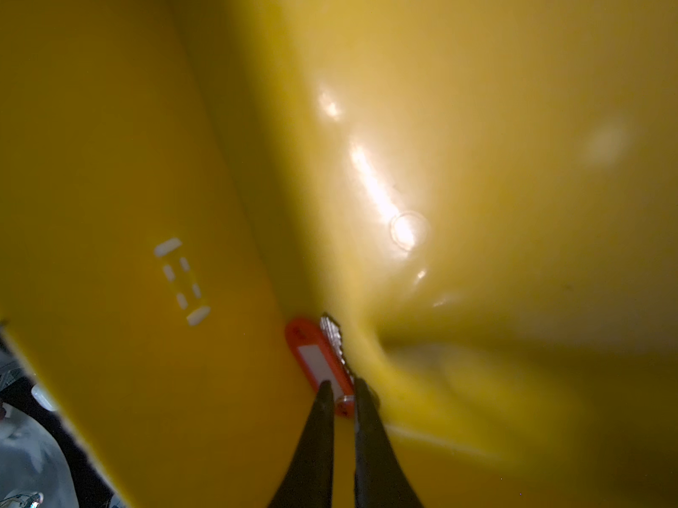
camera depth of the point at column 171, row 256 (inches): 3.2
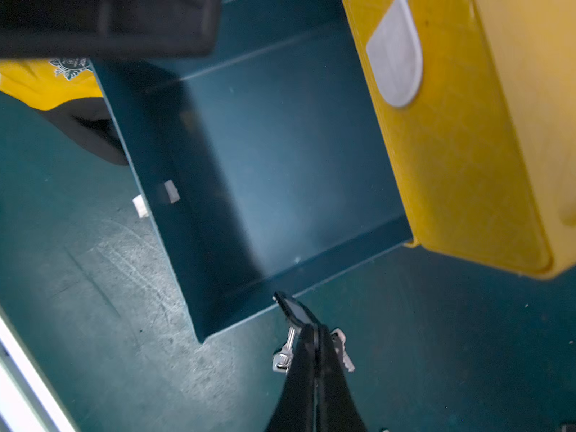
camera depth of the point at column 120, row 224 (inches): 10.4
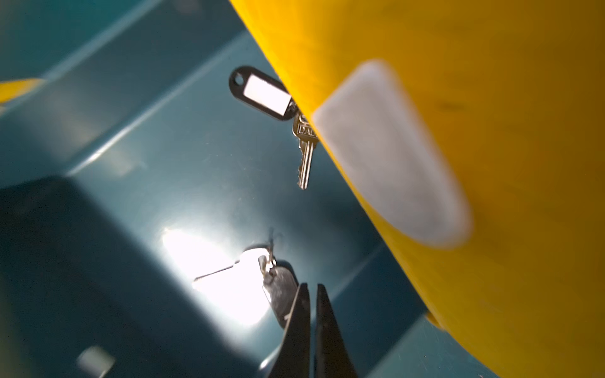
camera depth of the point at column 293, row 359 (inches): 2.4
